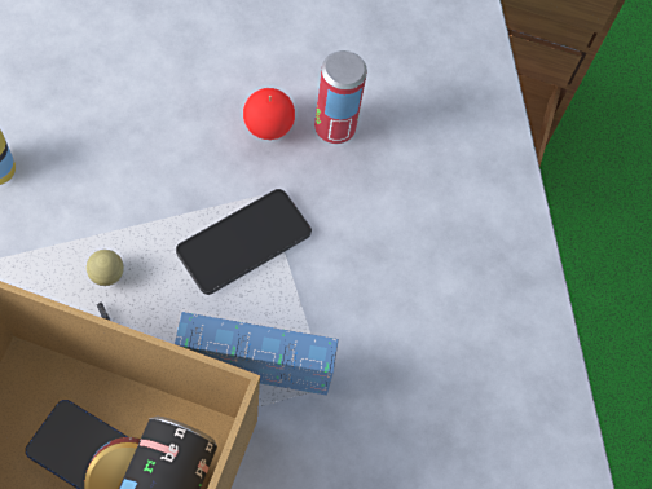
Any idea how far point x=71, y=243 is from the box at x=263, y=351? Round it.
1 ft
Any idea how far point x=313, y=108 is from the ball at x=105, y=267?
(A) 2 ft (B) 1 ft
B
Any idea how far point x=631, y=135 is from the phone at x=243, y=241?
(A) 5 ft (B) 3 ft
A
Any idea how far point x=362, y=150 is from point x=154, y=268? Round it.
1 ft
